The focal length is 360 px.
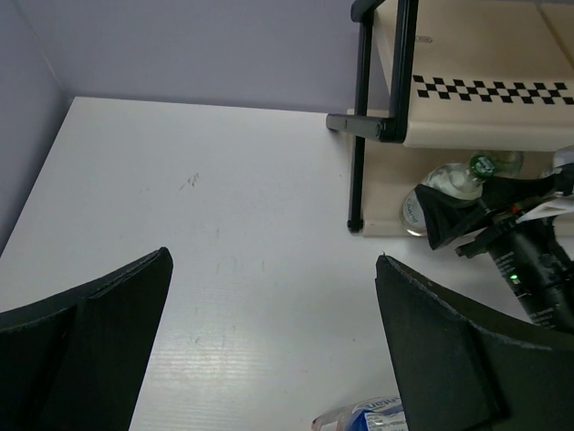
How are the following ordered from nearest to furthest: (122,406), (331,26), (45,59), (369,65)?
(122,406) → (369,65) → (331,26) → (45,59)

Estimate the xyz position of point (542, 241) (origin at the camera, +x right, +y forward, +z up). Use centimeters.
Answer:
(23.1, 31.9, -2.4)

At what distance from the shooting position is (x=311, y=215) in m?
0.568

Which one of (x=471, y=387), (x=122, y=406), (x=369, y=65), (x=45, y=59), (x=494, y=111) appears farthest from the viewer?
(x=45, y=59)

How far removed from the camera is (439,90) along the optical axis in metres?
0.395

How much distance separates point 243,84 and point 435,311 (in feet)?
2.022

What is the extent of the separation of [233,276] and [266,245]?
68mm

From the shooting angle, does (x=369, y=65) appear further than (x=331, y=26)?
No

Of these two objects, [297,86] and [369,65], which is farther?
[297,86]

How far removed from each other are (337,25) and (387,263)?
20.02 inches

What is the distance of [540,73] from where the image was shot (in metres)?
0.423

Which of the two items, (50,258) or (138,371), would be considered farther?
(50,258)

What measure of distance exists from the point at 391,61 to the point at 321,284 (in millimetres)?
303

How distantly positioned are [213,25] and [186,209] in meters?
0.285

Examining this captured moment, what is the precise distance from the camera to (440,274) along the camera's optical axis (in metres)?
0.529

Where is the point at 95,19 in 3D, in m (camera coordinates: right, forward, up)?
(-0.292, 0.541, 0.299)

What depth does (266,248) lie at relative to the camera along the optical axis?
0.533 m

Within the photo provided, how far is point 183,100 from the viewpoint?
2.207ft

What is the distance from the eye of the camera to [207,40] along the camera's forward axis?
1.859 feet

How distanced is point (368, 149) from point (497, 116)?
9.78 inches

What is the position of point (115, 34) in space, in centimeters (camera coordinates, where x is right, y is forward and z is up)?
(-27.1, 56.1, 28.6)

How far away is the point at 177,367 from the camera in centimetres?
44.2

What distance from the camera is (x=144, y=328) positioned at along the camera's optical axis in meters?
0.122
